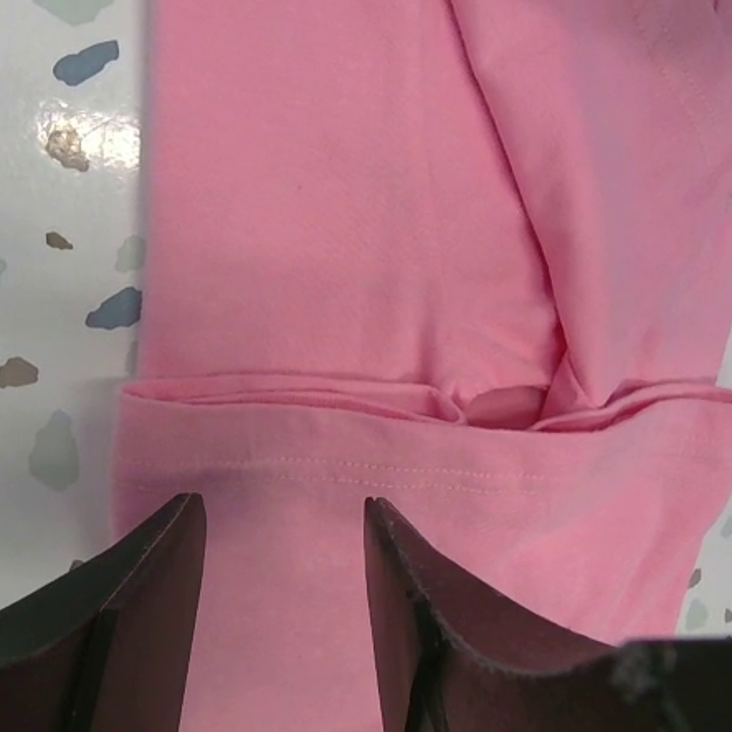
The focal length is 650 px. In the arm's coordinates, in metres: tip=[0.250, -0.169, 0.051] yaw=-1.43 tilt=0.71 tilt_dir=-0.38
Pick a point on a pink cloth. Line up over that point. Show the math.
Pink cloth: pixel (451, 230)
Where the gripper would land: (243, 468)
Offset right in the image ≈ 0.073 m
Offset up in the image ≈ 0.064 m
Image right, in the arm's axes = (cos(yaw), sin(yaw)) = (cos(-1.43), sin(-1.43)) = (0.140, -0.990)
Image up, in the arm's axes = (-sin(yaw), cos(yaw)) = (0.990, 0.140)
Move = offset right · image right + offset up · image up = 0.073 · (0.140, -0.990) + 0.064 · (0.990, 0.140) = (0.074, -0.063) m
New position = tip + move = (0.250, -0.169) + (0.074, -0.063) = (0.324, -0.232) m
Distance to move = √(0.074² + (-0.063)²) = 0.097 m
Lined up before the move (within 0.02 m)? 0.097 ≥ 0.02, so no
